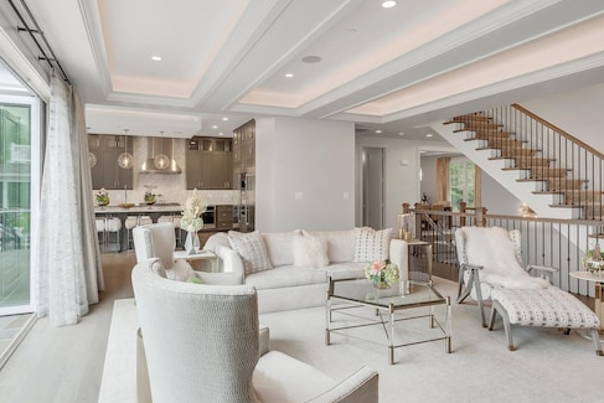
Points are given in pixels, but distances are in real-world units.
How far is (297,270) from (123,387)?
2293 millimetres

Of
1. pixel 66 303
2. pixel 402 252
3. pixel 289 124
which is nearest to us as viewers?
pixel 66 303

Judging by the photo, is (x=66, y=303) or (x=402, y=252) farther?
(x=402, y=252)

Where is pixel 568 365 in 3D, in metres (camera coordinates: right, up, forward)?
(2.03, -1.24, 3.08)

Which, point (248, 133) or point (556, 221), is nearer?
point (556, 221)

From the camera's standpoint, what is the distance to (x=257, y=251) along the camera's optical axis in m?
4.50

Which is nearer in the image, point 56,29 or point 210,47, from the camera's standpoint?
point 56,29

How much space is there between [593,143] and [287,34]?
20.8 feet

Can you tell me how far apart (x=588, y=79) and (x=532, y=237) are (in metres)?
3.93

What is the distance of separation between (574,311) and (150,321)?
3.46m

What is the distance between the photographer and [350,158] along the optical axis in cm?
714

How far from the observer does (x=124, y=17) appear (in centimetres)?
336

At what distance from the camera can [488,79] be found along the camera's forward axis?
5.04 m

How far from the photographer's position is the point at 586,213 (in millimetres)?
6334

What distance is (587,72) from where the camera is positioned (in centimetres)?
407

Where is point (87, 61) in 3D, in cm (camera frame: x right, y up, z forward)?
(-209, 136, 355)

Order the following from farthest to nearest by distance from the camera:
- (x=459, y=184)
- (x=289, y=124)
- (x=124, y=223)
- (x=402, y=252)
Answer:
1. (x=459, y=184)
2. (x=124, y=223)
3. (x=289, y=124)
4. (x=402, y=252)

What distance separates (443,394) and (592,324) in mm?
1610

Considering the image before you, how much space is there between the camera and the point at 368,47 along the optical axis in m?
4.28

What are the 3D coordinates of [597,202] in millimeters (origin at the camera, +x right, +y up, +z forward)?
(4746, -7, 6425)

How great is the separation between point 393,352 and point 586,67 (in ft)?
11.2

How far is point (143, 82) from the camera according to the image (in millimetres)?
5244

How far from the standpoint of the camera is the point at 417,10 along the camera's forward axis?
3.37m
